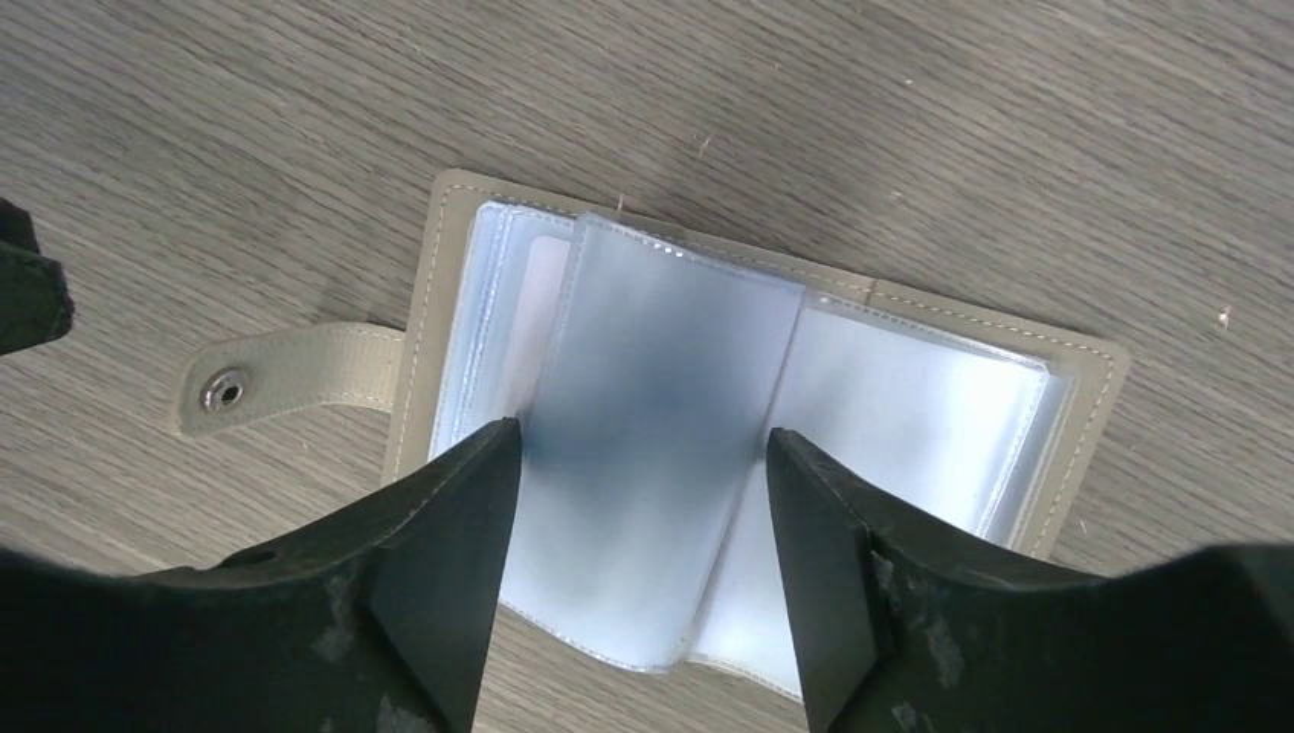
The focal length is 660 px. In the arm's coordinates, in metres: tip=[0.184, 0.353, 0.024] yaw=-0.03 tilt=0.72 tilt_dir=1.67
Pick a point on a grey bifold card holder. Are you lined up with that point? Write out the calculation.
Grey bifold card holder: pixel (663, 339)
Spot straight below the gripper: (637, 443)
Gap right in the image ≈ 0.007 m
Gap up in the image ≈ 0.025 m
Image right, in the arm's axes = (cos(yaw), sin(yaw)) = (cos(-0.03), sin(-0.03)) = (1.000, -0.030)
Image up, in the arm's axes = (-sin(yaw), cos(yaw)) = (0.030, 1.000)
Move = gap right × image right + gap up × image up = 0.007 × (1.000, -0.030) + 0.025 × (0.030, 1.000) = (0.008, 0.025) m
Goal = tip + move = (0.184, 0.353) + (0.008, 0.025) = (0.192, 0.378) m
Length of the move = √(0.008² + 0.025²) = 0.026 m
Lined up (within 0.02 m)? 0.026 ≥ 0.02, so no
